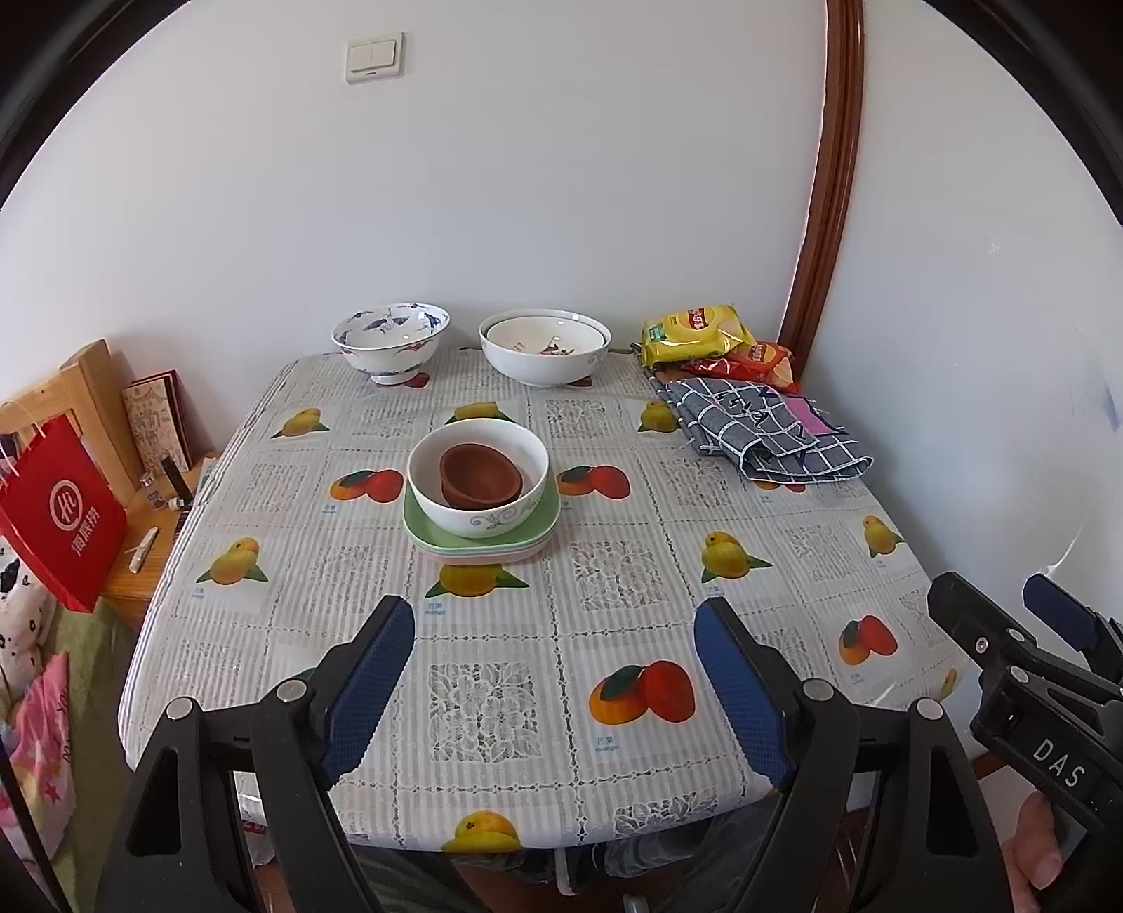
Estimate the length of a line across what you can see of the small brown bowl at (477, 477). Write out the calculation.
Actual size ≈ 7.2 cm
Opposite edges: (440, 476), (521, 476)
Size in the image = 521 − 440 = 81 px
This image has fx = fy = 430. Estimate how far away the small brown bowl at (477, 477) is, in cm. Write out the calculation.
Depth = focal length × actual size / size in the image = 430 × 7.2 / 81 = 38.2 cm
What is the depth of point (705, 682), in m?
0.308
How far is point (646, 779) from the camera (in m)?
0.247
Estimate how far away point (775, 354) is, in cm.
63.1
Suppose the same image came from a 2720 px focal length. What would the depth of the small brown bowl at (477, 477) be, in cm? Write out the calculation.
Depth = focal length × actual size / size in the image = 2720 × 7.2 / 81 = 241.8 cm
